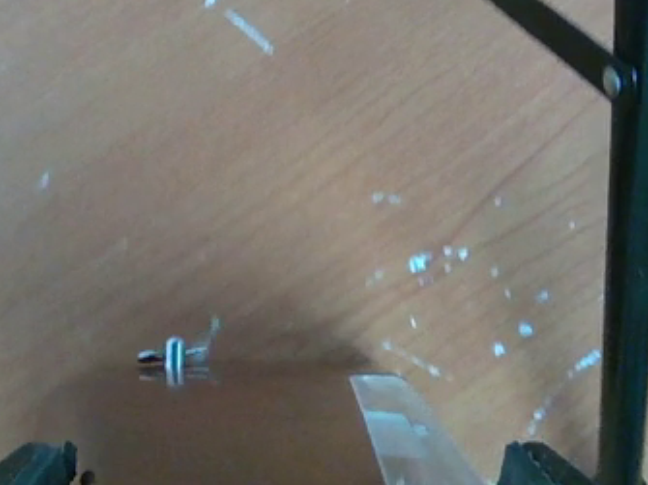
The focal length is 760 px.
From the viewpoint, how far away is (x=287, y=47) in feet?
0.920

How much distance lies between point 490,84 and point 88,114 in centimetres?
15.0

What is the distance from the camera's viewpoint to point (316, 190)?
0.887 feet

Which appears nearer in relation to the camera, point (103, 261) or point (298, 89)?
point (103, 261)

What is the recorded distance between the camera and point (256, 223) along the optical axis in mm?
264

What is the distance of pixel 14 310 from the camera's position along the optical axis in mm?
245

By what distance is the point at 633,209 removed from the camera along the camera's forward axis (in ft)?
0.609

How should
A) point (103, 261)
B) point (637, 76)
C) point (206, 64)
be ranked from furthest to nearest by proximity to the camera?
1. point (206, 64)
2. point (103, 261)
3. point (637, 76)

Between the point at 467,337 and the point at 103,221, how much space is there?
132 mm

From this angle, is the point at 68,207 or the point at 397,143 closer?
the point at 68,207

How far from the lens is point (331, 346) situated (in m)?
0.259

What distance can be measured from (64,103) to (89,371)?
3.75 inches

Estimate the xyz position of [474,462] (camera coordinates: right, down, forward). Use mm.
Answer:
(50, 73, 257)

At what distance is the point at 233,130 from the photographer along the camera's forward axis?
0.270m

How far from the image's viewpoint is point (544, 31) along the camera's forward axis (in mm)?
186

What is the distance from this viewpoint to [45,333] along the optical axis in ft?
0.804

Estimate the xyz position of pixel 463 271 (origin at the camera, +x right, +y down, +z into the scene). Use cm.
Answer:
(4.9, 1.0, 27.2)

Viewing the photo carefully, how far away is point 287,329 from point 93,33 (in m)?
0.129

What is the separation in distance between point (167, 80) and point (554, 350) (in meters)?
0.168

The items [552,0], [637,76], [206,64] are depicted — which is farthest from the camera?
[552,0]

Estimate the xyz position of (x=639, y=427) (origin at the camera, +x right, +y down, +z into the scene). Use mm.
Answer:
(90, 53, 225)

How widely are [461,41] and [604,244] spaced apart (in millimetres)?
93

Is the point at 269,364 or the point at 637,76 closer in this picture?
the point at 637,76
